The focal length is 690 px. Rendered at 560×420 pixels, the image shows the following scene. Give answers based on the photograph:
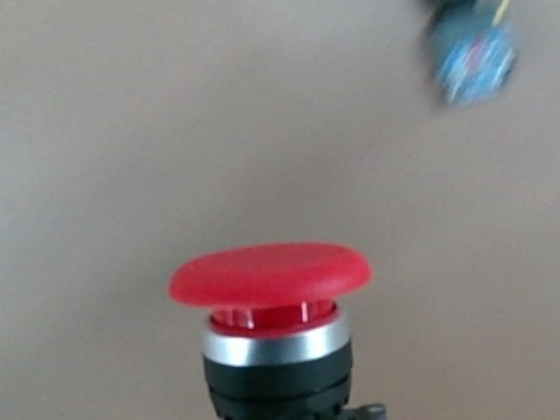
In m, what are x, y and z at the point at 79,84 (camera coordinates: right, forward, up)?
(-0.107, 0.392, 0.067)

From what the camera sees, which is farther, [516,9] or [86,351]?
[86,351]

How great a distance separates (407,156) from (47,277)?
0.738 feet

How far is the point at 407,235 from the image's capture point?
1.290 feet

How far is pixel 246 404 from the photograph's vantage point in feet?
0.440

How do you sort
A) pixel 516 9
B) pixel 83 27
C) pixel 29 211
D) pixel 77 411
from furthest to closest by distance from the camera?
pixel 77 411 → pixel 29 211 → pixel 83 27 → pixel 516 9

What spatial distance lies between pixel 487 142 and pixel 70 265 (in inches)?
9.92

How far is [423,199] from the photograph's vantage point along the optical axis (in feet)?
1.269

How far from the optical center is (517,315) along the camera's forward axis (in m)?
0.399

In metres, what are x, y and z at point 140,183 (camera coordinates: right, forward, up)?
(-0.078, 0.403, 0.014)

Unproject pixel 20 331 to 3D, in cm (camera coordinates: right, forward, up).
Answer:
(-16.0, 43.8, -7.6)

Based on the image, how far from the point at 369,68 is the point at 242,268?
25.1cm

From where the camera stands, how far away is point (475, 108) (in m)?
0.370

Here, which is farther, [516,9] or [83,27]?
[83,27]

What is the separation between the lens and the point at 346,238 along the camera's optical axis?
0.398 metres

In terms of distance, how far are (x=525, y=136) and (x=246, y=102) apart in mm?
153

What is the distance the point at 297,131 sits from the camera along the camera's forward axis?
0.385m

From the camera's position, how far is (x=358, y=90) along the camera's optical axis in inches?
14.76

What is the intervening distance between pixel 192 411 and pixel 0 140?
0.198m

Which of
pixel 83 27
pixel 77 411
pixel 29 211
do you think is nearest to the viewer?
pixel 83 27

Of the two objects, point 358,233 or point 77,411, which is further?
point 77,411

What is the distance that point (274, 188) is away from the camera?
1.296ft

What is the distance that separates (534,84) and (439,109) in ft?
0.169
